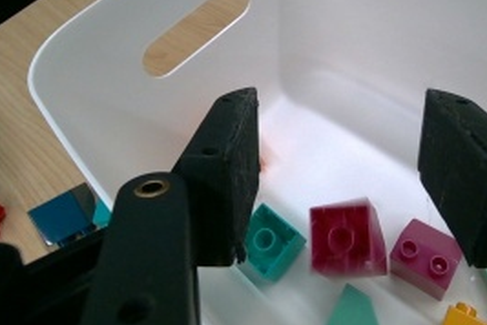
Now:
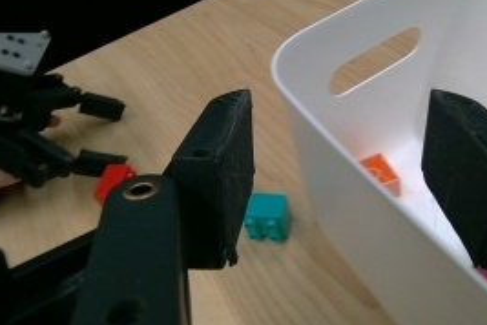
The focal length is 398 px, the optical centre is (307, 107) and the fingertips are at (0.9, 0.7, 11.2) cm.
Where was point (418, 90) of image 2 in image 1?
[271, 48]
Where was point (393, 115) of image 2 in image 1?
[248, 80]
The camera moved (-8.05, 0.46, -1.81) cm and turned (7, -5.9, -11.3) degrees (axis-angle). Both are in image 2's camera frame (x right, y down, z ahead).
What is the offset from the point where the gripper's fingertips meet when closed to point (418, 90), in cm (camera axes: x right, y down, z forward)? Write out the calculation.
Match in image 1: (271, 48)
Lens distortion: small
With the camera's turn undone = (271, 48) rotated by (-7, 5.9, 11.3) degrees = (319, 95)
Parallax in x = 319 - 418 = -99 px
Pixels from centre = 319 - 307 = 12 px
Depth = (focal length · move right - pixels from centre · move ahead) / parallax = (398 · (-8.05) - 12 · (-1.81)) / (-99) = (-3203.9 - (-21.72)) / (-99) = -3182.18 / (-99) = 32.1 cm
Right of the camera = (x - centre x) · depth / focal length = (418 - 307) · 32.1 / 398 = 9.0 cm
Down from the camera = (y - centre y) · depth / focal length = (90 - 107) · 32.1 / 398 = -1.4 cm
Offset = (right, down, depth) - fingertips = (9.0, -1.4, 32.1) - (0.9, 0.7, 11.2) = (8.1, -2.1, 20.9) cm
Between the fingers? no
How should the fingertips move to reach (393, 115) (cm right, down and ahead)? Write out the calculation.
Match in image 1: (248, 80)
Lens distortion: small
With the camera's turn undone = (248, 80) rotated by (-7, 5.9, 11.3) degrees = (291, 122)
Parallax in x = 291 - 393 = -102 px
Pixels from centre = 291 - 307 = -16 px
Depth = (focal length · move right - pixels from centre · move ahead) / parallax = (398 · (-8.05) - (-16) · (-1.81)) / (-102) = (-3203.9 - 28.96) / (-102) = -3232.86 / (-102) = 31.7 cm
Right of the camera = (x - centre x) · depth / focal length = (393 - 307) · 31.7 / 398 = 6.8 cm
Down from the camera = (y - centre y) · depth / focal length = (115 - 107) · 31.7 / 398 = 0.6 cm
Offset = (right, down, depth) - fingertips = (6.8, 0.6, 31.7) - (0.9, 0.7, 11.2) = (5.9, -0.1, 20.5) cm
Between the fingers? no
